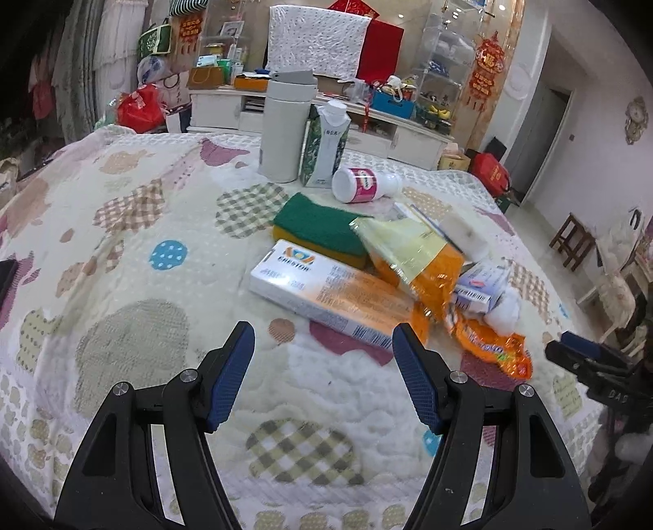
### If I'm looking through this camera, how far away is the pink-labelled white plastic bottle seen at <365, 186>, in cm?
32.5 centimeters

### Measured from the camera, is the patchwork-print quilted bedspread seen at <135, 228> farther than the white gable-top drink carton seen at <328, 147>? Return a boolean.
False

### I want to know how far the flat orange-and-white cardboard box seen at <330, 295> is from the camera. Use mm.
196 millimeters

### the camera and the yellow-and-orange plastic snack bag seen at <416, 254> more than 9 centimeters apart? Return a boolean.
True

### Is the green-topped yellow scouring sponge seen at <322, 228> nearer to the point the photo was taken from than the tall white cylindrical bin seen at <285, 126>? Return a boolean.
True

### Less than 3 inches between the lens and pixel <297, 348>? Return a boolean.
False

